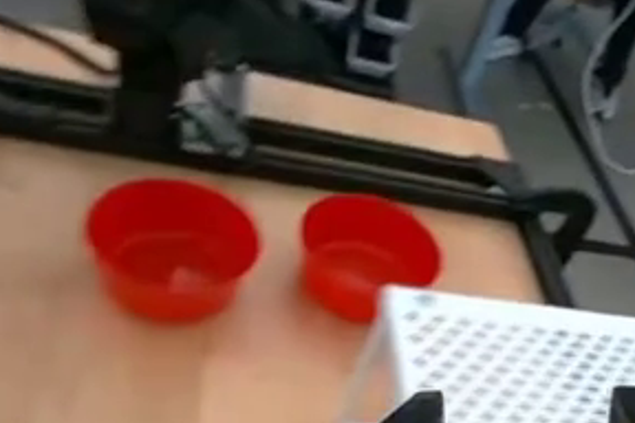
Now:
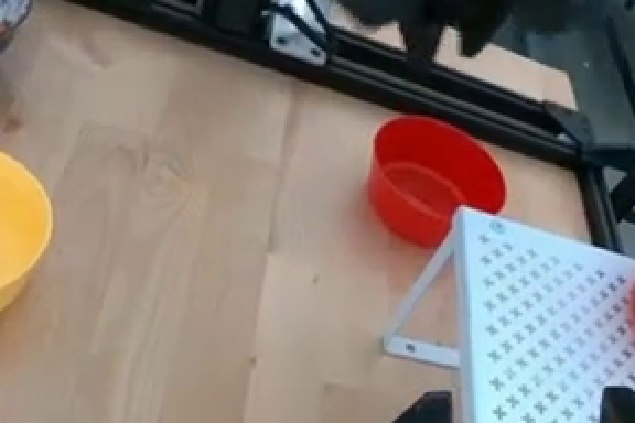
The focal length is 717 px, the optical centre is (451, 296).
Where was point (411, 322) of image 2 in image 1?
[360, 406]
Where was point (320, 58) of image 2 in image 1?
[238, 150]
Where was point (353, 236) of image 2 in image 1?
[292, 326]
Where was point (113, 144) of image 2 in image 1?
[29, 271]
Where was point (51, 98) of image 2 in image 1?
out of view
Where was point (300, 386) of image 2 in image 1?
out of view
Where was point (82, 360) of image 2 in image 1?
out of view
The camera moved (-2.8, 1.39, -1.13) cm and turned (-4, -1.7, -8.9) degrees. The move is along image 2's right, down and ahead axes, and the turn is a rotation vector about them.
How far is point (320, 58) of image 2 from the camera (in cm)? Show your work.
In image 1: (238, 150)
Lens distortion: small
Corrected for the turn = (238, 150) rotated by (4, 1.7, 8.9) degrees = (286, 68)
Shift in x = 286 - 320 = -34 px
Pixels from centre = 286 - 451 = -165 px
Depth = (focal length * move right - pixels from centre * move ahead) / shift = (717 * (-2.8) - (-165) * (-1.13)) / (-34) = (-2007.6 - 186.45) / (-34) = -2194.05 / (-34) = 64.5 cm
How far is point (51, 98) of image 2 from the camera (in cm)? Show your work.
In image 1: out of view, so can't triangulate
Estimated depth ≈ 50.8 cm
